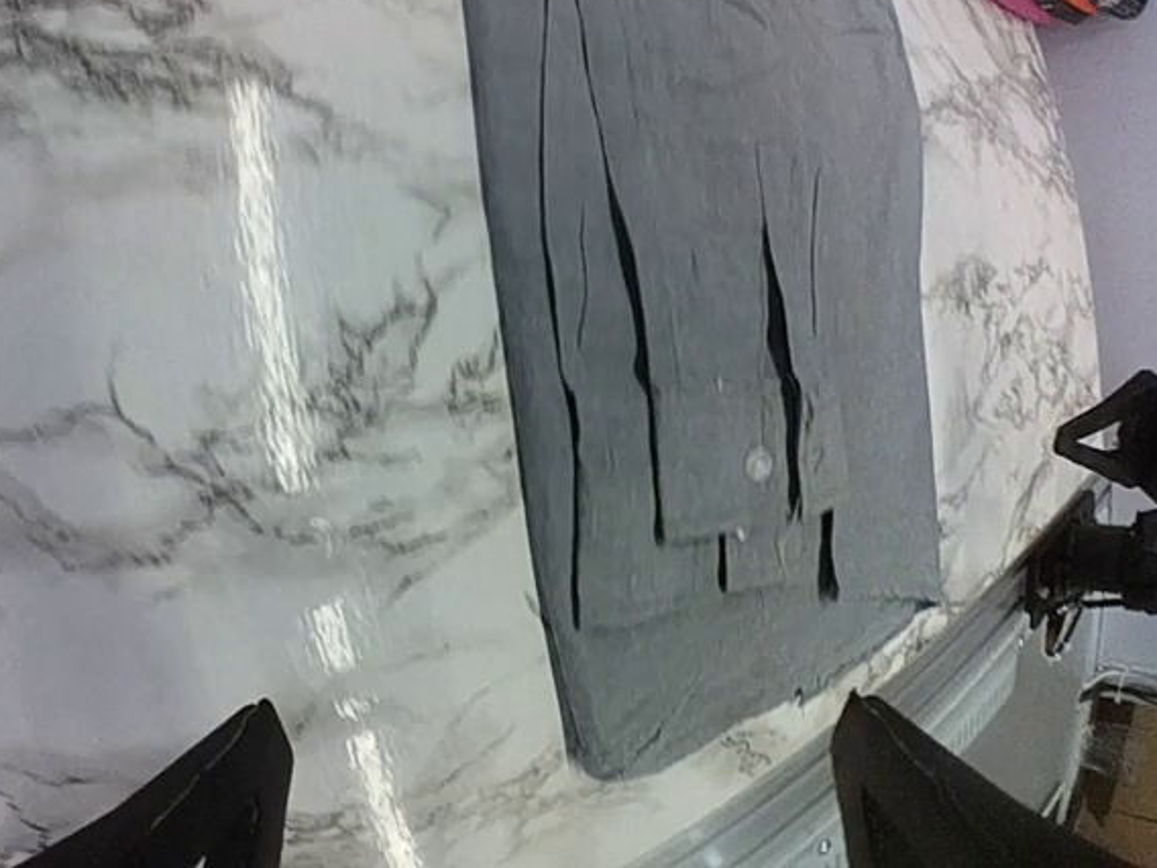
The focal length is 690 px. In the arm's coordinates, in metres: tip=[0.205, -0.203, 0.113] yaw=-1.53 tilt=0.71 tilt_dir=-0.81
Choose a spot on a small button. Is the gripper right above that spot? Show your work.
Small button: at (756, 461)
Spot straight below the gripper: (357, 588)
Error right in the image ≈ 0.147 m
Error up in the image ≈ 0.028 m
Image right, in the arm's axes = (cos(yaw), sin(yaw)) = (cos(-1.53), sin(-1.53)) = (0.041, -0.999)
Image up, in the arm's axes = (-sin(yaw), cos(yaw)) = (0.999, 0.041)
Move = error right × image right + error up × image up = 0.147 × (0.041, -0.999) + 0.028 × (0.999, 0.041) = (0.034, -0.146) m
Target = tip + move = (0.205, -0.203) + (0.034, -0.146) = (0.239, -0.349) m
Distance to move = √(0.034² + (-0.146)²) = 0.150 m
Lined up (within 0.02 m)? 0.150 ≥ 0.02, so no
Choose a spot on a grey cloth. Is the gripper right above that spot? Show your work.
Grey cloth: at (689, 64)
Spot straight below the gripper: (357, 588)
Error right in the image ≈ 0.131 m
Error up in the image ≈ 0.187 m
Image right, in the arm's axes = (cos(yaw), sin(yaw)) = (cos(-1.53), sin(-1.53)) = (0.041, -0.999)
Image up, in the arm's axes = (-sin(yaw), cos(yaw)) = (0.999, 0.041)
Move = error right × image right + error up × image up = 0.131 × (0.041, -0.999) + 0.187 × (0.999, 0.041) = (0.192, -0.123) m
Target = tip + move = (0.205, -0.203) + (0.192, -0.123) = (0.397, -0.326) m
Distance to move = √(0.192² + (-0.123)²) = 0.228 m
Lined up (within 0.02 m)? 0.228 ≥ 0.02, so no
